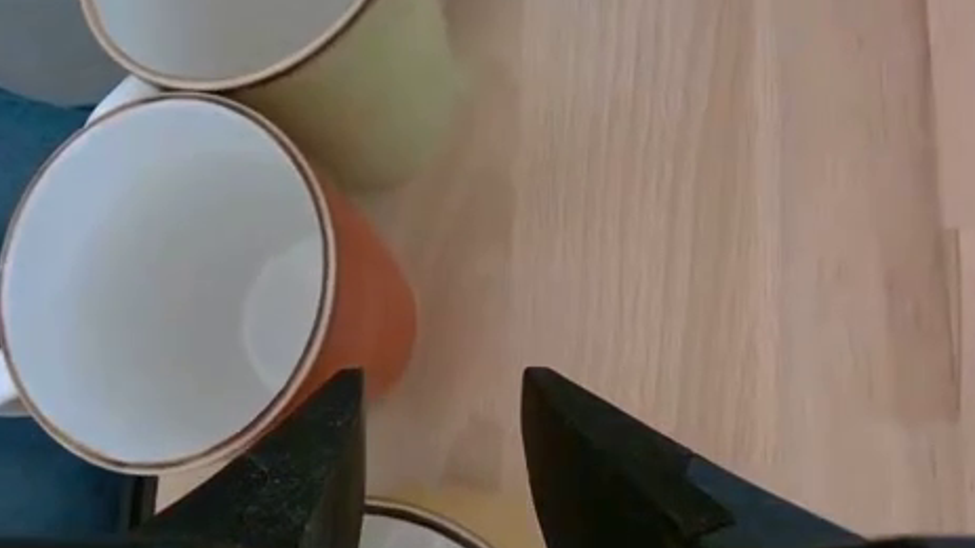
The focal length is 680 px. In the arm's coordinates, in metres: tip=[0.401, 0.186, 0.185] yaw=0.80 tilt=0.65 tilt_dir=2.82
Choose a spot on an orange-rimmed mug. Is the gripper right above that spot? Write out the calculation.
Orange-rimmed mug: at (127, 253)
Spot straight below the gripper: (557, 413)
Offset right in the picture ≈ -0.086 m
Offset up in the picture ≈ 0.036 m
Picture right, in the arm's axes = (cos(yaw), sin(yaw)) = (cos(0.80), sin(0.80)) = (0.697, 0.717)
Picture up, in the arm's axes = (-sin(yaw), cos(yaw)) = (-0.717, 0.697)
Move = offset right * picture right + offset up * picture up = -0.086 * (0.697, 0.717) + 0.036 * (-0.717, 0.697) = (-0.086, -0.037) m
Goal = tip + move = (0.401, 0.186) + (-0.086, -0.037) = (0.315, 0.149) m
Length of the move = sqrt((-0.086)^2 + (-0.037)^2) = 0.094 m
Lined up (within 0.02 m)? 0.094 >= 0.02, so no
